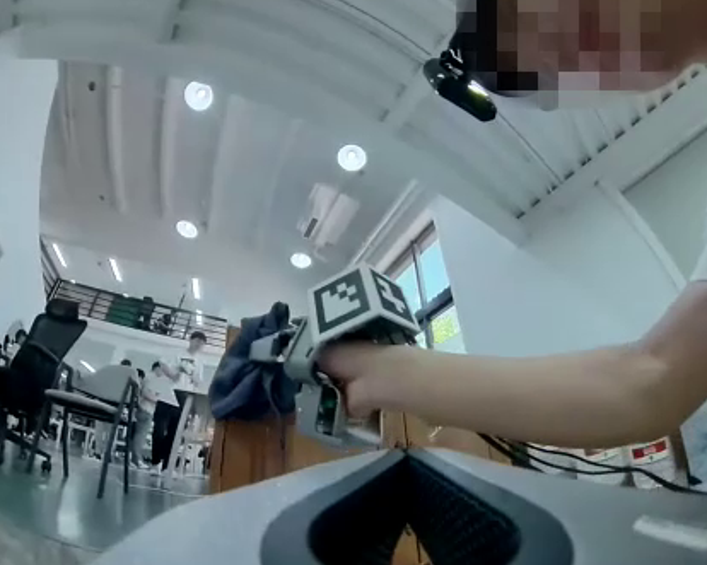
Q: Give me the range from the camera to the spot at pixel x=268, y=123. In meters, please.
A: 5.10 meters, roughly.
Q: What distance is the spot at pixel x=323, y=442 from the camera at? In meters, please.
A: I'd say 0.21 meters.
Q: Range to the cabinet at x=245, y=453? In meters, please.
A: 0.27 meters or so.
